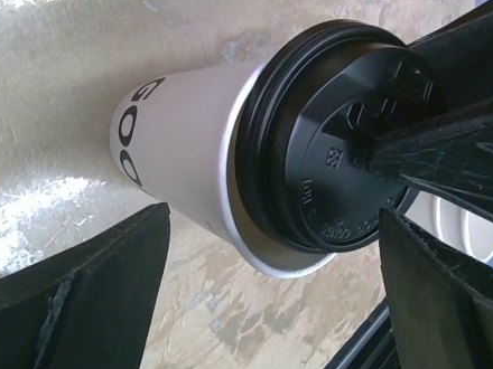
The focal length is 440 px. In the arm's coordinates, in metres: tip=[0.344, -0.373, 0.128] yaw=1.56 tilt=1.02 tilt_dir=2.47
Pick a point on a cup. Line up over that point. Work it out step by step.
Cup: pixel (188, 151)
Going straight down, the gripper lands at: (272, 215)
Offset right in the image ~ -0.017 m
Offset up in the image ~ 0.021 m
Image right, in the arm's axes = (cos(yaw), sin(yaw)) = (cos(1.56), sin(1.56)) = (0.011, 1.000)
Image up, in the arm's axes = (-sin(yaw), cos(yaw)) = (-1.000, 0.011)
Move = offset right * image right + offset up * image up = -0.017 * (0.011, 1.000) + 0.021 * (-1.000, 0.011) = (-0.021, -0.017) m
New position = tip + move = (0.344, -0.373) + (-0.021, -0.017) = (0.323, -0.390) m
Distance to move = sqrt((-0.021)**2 + (-0.017)**2) = 0.027 m
Lined up to begin with (within 0.02 m)? 0.027 >= 0.02, so no
